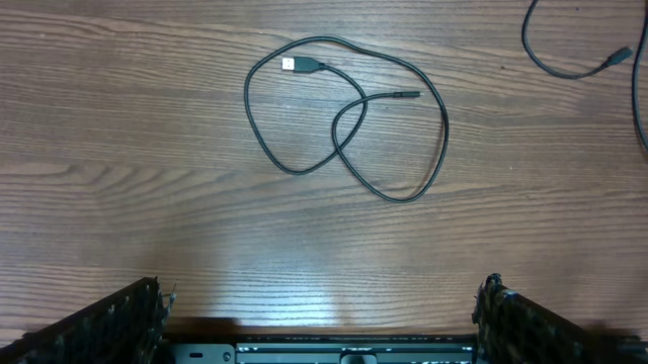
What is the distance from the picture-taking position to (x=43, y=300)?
1.274 ft

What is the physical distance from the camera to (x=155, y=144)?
37.4cm

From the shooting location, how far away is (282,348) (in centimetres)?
40.2

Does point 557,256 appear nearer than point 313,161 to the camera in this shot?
No

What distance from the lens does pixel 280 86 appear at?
0.377 metres

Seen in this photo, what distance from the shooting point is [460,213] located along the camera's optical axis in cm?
41.6

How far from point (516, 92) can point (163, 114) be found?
0.420m

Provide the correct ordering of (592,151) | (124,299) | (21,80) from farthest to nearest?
(592,151) > (21,80) > (124,299)

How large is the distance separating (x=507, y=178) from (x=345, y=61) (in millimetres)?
250

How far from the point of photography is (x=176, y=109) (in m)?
0.371

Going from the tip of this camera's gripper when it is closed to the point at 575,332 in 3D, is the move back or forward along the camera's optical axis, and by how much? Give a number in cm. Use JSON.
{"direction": "back", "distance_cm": 2.9}

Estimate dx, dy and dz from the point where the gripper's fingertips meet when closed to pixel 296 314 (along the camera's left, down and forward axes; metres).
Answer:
(0.036, 0.135, 0.322)

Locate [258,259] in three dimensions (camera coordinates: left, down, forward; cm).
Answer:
(8.1, 9.4, 40.3)

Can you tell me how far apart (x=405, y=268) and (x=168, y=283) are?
29.4 centimetres

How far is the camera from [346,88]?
0.383 metres

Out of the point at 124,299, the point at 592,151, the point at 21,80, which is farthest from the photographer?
the point at 592,151

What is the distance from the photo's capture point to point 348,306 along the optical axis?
16.58 inches

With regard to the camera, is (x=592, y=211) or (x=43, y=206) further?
(x=592, y=211)

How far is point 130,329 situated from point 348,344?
38.0 cm

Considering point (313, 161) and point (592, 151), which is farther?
point (592, 151)

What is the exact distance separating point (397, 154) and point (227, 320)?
29.5 centimetres

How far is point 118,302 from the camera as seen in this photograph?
0.077 meters

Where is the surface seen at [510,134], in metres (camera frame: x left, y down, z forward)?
(-0.231, -0.060, 0.407)

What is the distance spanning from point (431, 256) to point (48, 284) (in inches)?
18.40

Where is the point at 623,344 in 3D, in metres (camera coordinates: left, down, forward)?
(-0.405, 0.220, 0.443)

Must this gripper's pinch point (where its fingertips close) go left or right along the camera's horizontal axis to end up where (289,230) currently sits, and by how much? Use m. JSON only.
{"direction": "left", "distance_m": 0.043}

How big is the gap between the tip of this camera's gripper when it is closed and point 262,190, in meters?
0.306
